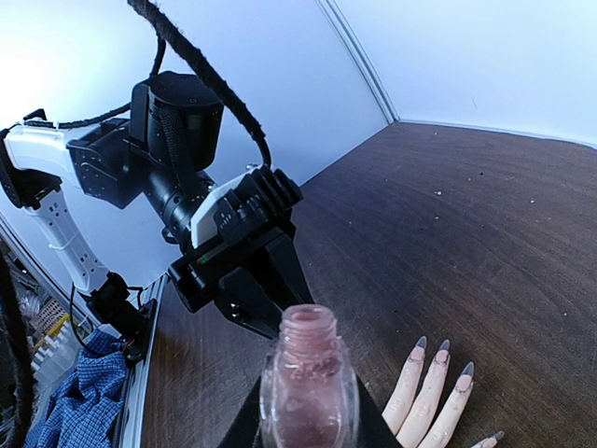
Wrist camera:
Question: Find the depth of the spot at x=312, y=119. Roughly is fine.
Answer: 75 centimetres

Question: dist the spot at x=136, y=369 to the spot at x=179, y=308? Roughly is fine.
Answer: 15 centimetres

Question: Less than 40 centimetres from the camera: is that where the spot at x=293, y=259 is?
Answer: yes

